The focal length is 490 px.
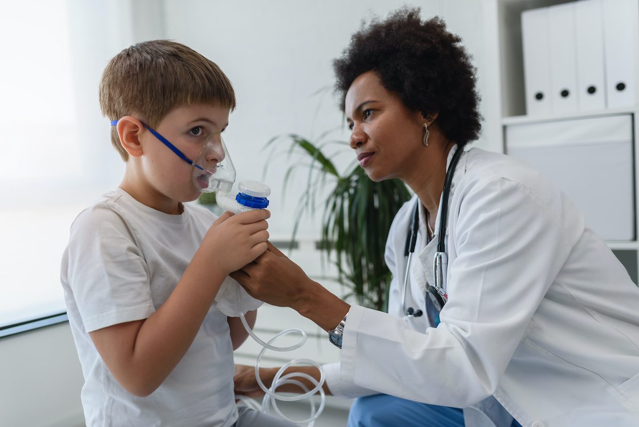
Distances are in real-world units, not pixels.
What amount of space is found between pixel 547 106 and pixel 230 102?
134cm

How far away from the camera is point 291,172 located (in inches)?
115

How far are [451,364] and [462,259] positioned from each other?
228mm

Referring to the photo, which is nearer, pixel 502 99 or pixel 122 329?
pixel 122 329

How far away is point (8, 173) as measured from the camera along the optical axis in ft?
7.27

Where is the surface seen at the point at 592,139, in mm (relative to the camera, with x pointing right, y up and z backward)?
(982, 266, -1781)

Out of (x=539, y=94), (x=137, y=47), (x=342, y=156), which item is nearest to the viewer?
(x=137, y=47)

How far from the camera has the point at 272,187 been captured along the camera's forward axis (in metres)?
3.02

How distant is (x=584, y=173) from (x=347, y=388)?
115 cm

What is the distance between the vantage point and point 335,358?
2.30 meters

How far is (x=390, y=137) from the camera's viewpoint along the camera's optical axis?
4.50ft

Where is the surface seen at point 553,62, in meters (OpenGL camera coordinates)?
(0.88, 0.57, -1.86)

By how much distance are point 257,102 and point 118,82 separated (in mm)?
2071

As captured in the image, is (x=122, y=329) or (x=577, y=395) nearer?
(x=122, y=329)

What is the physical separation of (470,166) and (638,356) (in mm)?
565

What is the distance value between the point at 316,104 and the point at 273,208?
674 mm

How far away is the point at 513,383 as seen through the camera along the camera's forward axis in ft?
3.68

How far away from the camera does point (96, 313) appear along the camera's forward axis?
844mm

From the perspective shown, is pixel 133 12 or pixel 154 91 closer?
pixel 154 91

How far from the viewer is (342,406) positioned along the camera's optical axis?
2.04m

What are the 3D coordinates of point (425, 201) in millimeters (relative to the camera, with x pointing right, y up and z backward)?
(317, 35, -1483)

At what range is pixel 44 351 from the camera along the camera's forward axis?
6.97 ft

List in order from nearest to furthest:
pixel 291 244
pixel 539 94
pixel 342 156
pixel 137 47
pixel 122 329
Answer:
pixel 122 329, pixel 137 47, pixel 539 94, pixel 291 244, pixel 342 156
